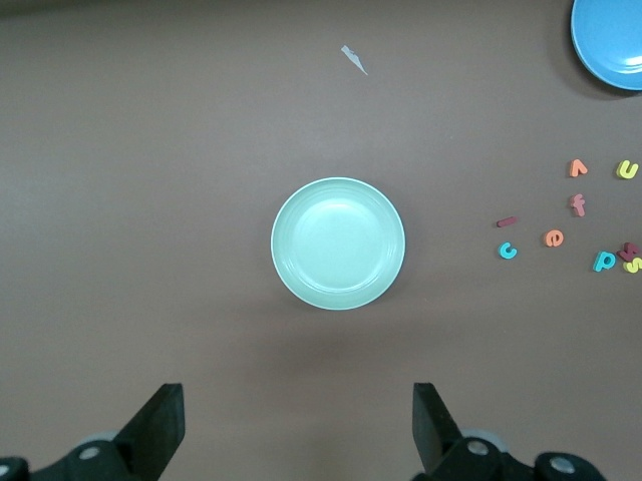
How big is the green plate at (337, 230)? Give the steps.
Physical span ≈ 19.7 cm
Edge pixels: (271, 243), (404, 243)
Apparent span = 404 − 271 = 133 px
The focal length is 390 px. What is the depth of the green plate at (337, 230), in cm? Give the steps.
Distance from the camera = focal length × physical span ÷ apparent span = 390 × 19.7 ÷ 133 = 57.8 cm
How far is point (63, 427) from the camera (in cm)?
64.4
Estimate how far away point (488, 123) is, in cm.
57.3
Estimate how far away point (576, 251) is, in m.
0.587
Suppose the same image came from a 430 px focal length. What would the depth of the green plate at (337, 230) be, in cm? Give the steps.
Distance from the camera = focal length × physical span ÷ apparent span = 430 × 19.7 ÷ 133 = 63.7 cm
